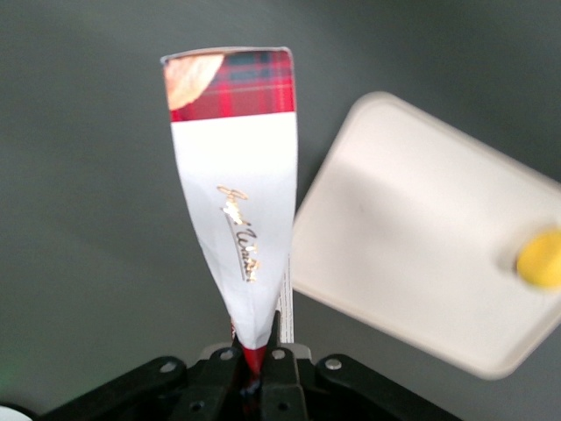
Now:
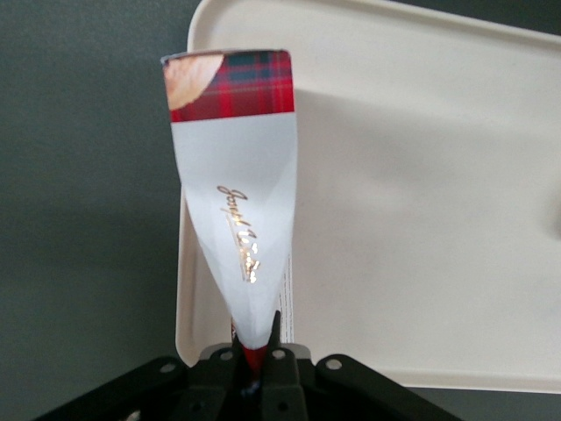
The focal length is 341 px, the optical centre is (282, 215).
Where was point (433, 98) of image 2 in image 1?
[451, 178]
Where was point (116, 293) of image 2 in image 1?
hidden
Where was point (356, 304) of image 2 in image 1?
[376, 273]
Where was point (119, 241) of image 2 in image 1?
hidden
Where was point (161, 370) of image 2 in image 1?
on the gripper
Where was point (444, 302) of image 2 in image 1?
[424, 290]
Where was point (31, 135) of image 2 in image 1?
hidden
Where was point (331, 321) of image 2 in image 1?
[360, 278]
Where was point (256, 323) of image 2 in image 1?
moved
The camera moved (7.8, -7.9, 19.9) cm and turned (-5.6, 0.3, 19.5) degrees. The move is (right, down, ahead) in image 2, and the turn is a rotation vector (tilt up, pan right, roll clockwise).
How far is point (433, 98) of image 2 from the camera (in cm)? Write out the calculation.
Match in image 1: (451, 178)
Lens distortion: small
With the camera's turn undone = (451, 178) rotated by (5.6, -0.3, -19.5) degrees = (425, 89)
Disparity in y = 89 − 98 = -9 px, too small to triangulate
Depth by eye ≈ 19.8 cm
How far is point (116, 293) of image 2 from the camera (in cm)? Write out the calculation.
Match in image 1: hidden, so can't triangulate
Depth by eye ≈ 23.6 cm
